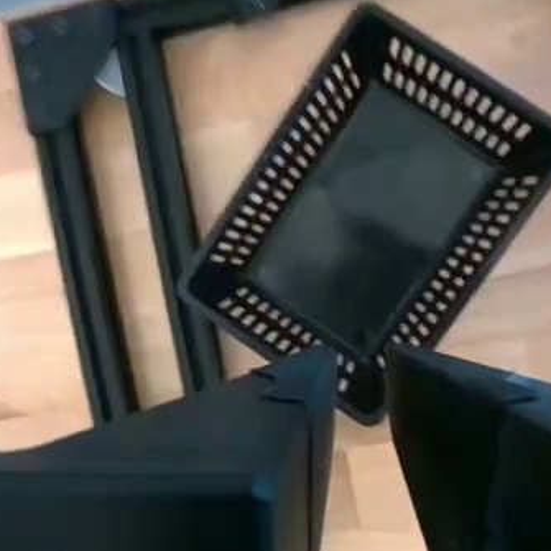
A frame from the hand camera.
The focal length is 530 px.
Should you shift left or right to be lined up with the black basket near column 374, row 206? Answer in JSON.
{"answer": "right"}
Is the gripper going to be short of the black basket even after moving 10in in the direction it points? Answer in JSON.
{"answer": false}
